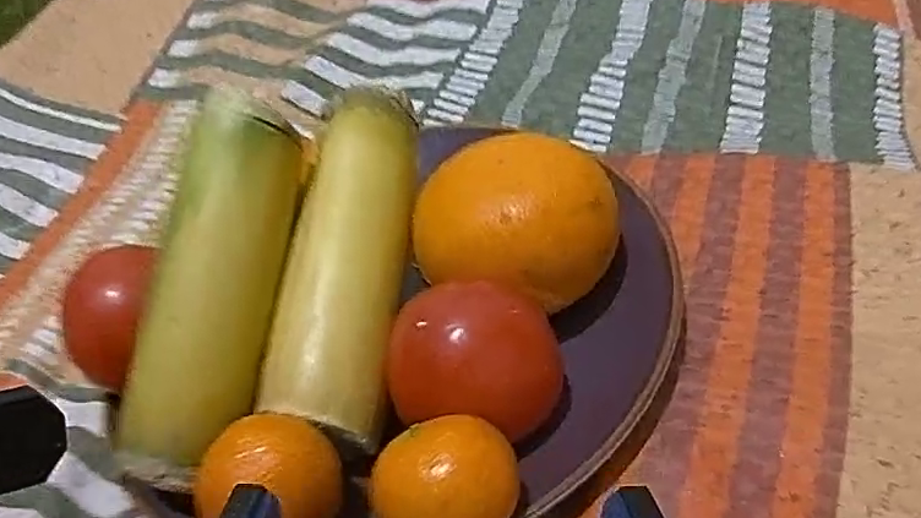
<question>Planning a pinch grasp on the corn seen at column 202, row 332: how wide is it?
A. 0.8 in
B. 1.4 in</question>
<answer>B. 1.4 in</answer>
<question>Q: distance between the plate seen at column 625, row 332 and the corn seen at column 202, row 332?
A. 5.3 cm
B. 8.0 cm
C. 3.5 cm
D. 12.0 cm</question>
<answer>D. 12.0 cm</answer>
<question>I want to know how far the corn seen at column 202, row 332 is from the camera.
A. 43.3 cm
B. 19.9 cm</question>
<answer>B. 19.9 cm</answer>
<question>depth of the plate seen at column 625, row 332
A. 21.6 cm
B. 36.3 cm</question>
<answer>A. 21.6 cm</answer>
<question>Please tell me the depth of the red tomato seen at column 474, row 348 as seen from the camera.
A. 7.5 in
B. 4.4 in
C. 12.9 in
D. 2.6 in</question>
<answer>A. 7.5 in</answer>
